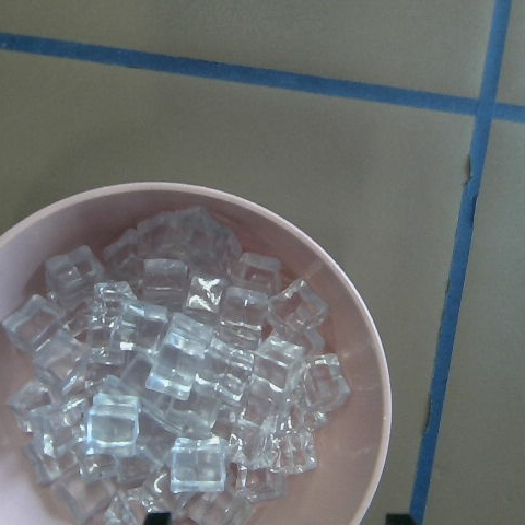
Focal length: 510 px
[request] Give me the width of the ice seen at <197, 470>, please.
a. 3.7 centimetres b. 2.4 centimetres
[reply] b
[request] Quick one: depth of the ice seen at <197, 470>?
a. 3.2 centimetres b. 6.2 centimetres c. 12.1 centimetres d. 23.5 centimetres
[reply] d
